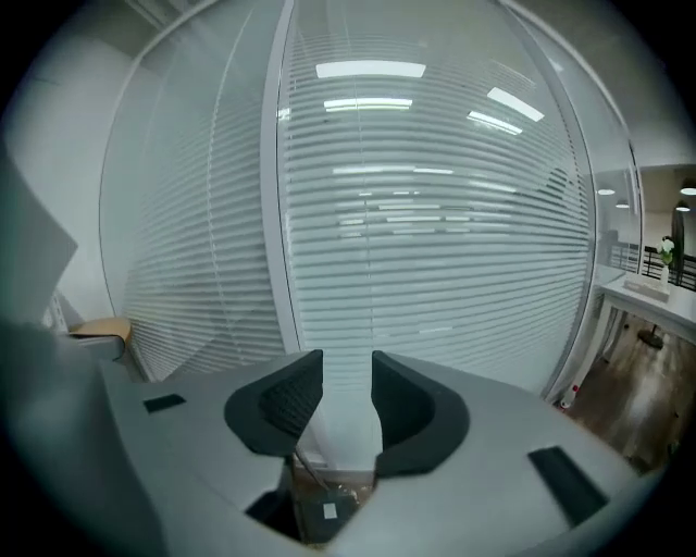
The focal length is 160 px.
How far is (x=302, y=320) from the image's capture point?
0.295 meters

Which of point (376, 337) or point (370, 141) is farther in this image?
point (376, 337)

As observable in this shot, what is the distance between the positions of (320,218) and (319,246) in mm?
47

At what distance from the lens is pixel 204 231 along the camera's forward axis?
27.0 centimetres

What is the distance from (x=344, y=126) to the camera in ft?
0.729

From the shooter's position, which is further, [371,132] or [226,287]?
[226,287]

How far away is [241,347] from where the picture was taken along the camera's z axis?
32.0 centimetres

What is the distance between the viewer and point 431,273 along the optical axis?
269 mm

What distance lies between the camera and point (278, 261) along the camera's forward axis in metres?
0.274

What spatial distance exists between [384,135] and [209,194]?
35.2cm

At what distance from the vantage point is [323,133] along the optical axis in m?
0.226

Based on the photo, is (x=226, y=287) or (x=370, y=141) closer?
(x=370, y=141)

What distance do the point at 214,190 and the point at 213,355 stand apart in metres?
0.398

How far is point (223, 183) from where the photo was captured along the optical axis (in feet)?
0.816

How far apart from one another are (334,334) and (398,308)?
0.422 feet

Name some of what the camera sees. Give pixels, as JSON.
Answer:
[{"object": "dark dustpan", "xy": [321, 516]}]

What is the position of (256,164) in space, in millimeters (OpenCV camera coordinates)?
(-168, -200, 239)

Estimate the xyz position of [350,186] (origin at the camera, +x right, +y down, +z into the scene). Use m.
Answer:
(0.002, -0.145, 0.246)
